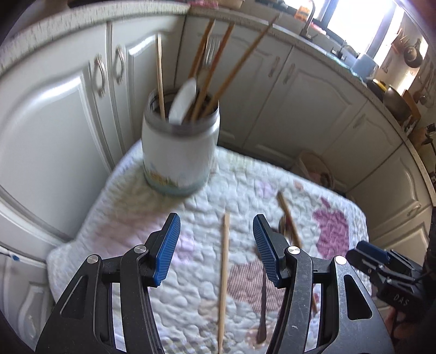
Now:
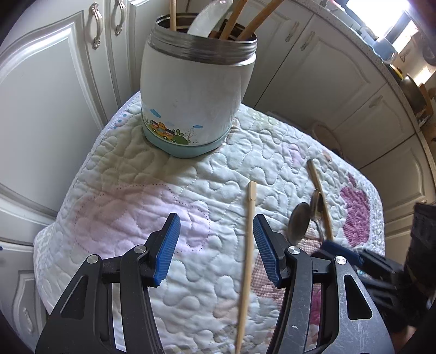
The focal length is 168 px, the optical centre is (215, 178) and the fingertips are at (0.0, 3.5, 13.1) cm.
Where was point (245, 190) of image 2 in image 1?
[221, 219]
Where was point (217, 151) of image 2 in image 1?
[200, 190]
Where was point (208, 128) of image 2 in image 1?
[190, 177]
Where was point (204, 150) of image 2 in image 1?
[189, 190]
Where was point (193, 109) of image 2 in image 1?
[178, 165]
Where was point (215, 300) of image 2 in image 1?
[199, 300]
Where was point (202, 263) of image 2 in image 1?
[189, 271]
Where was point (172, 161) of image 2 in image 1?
[166, 198]
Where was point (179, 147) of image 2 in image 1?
[171, 188]
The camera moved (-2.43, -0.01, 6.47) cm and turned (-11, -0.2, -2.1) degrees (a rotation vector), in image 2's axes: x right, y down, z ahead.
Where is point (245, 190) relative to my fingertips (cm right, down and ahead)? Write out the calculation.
Match in image 1: (221, 219)
Lens distortion: small
Corrected for the turn = (221, 219) rotated by (11, 0.2, 2.1) degrees = (221, 186)
Parallax in x = 221 - 245 = -24 px
Pixels from centre = 221 - 215 = 6 px
Depth = (focal length · move right - pixels from centre · move ahead) / parallax = (168 · (-2.43) - 6 · 6.47) / (-24) = (-408.24 - 38.82) / (-24) = -447.06 / (-24) = 18.6 cm
Right of the camera = (x - centre x) · depth / focal length = (245 - 215) · 18.6 / 168 = 3.3 cm
Down from the camera = (y - centre y) · depth / focal length = (190 - 178) · 18.6 / 168 = 1.3 cm
Offset = (right, down, depth) - fingertips = (3.3, 1.3, 18.6) - (0.0, 3.5, 13.1) = (3.3, -2.2, 5.5) cm
If I closed now, would that point be between the fingertips? no
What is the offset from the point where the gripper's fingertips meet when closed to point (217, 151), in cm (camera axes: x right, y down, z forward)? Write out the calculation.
Match in image 1: (200, 190)
Lens distortion: small
Corrected for the turn = (200, 190) rotated by (11, 0.2, 2.1) degrees = (201, 157)
Parallax in x = 201 - 217 = -16 px
Pixels from centre = 201 - 215 = -14 px
Depth = (focal length · move right - pixels from centre · move ahead) / parallax = (168 · (-2.43) - (-14) · 6.47) / (-16) = (-408.24 - (-90.58)) / (-16) = -317.66 / (-16) = 19.9 cm
Right of the camera = (x - centre x) · depth / focal length = (217 - 215) · 19.9 / 168 = 0.2 cm
Down from the camera = (y - centre y) · depth / focal length = (151 - 178) · 19.9 / 168 = -3.2 cm
Offset = (right, down, depth) - fingertips = (0.2, -3.2, 19.9) - (0.0, 3.5, 13.1) = (0.2, -6.7, 6.8) cm
If I closed now, would that point be between the fingertips? no
